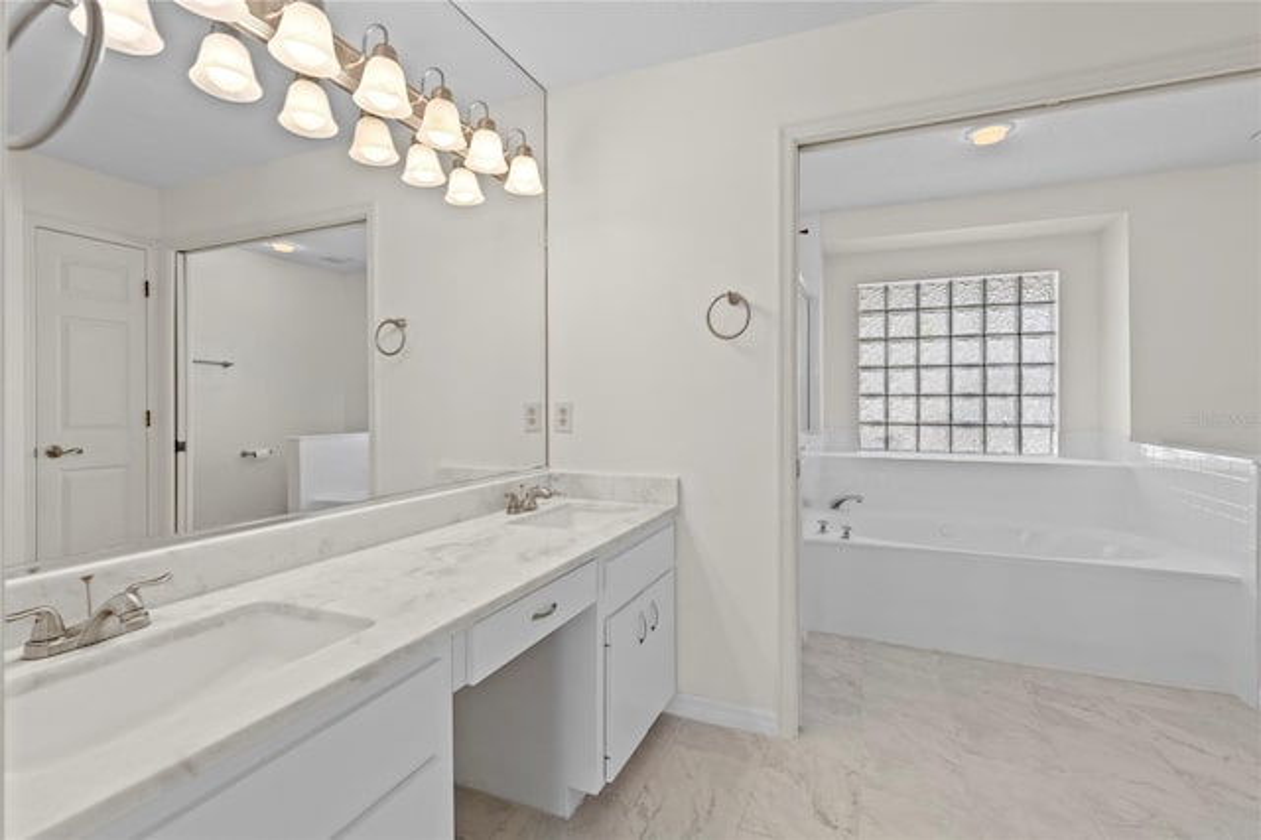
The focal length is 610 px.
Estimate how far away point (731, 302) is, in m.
2.072
